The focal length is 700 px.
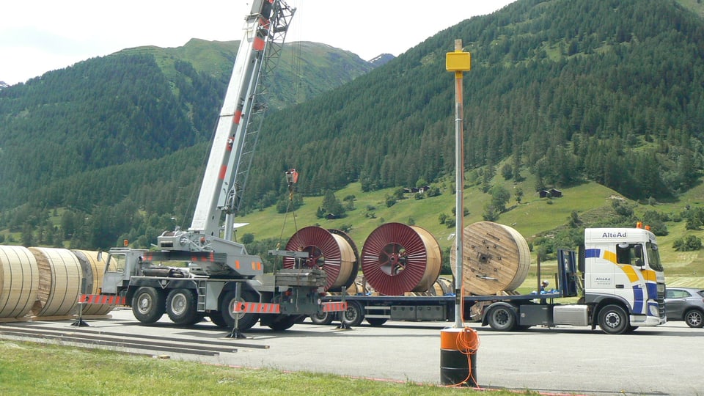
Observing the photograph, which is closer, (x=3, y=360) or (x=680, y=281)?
(x=3, y=360)

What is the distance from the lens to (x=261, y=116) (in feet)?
83.7

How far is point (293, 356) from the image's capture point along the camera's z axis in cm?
1556

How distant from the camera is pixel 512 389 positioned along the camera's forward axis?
1100cm

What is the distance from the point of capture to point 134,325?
24.4 m

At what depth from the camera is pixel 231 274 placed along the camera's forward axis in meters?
22.9

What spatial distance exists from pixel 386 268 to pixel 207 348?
12.2 metres

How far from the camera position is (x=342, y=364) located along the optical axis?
558 inches

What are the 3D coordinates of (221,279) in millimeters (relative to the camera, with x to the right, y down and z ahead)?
(-4267, 2657, 22859)

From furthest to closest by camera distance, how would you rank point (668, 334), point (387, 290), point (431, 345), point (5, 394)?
1. point (387, 290)
2. point (668, 334)
3. point (431, 345)
4. point (5, 394)

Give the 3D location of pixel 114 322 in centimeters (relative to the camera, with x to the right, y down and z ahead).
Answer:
(-896, 468, 2627)

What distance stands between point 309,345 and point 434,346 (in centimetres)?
329

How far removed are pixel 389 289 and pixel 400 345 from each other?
26.6 feet

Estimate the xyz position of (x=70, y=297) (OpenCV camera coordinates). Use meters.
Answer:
(-10.80, 3.81, 26.70)

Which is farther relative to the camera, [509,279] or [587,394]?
[509,279]

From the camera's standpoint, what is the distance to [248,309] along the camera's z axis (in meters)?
20.4

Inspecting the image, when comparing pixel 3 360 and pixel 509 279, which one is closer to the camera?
pixel 3 360

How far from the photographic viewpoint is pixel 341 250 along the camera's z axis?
28.1 metres

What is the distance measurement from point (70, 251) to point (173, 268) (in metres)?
6.22

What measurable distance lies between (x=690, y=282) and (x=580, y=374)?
179 ft

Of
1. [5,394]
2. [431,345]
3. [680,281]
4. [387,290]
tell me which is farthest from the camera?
[680,281]

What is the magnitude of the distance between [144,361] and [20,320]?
576 inches

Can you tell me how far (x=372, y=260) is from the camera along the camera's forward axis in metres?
27.4
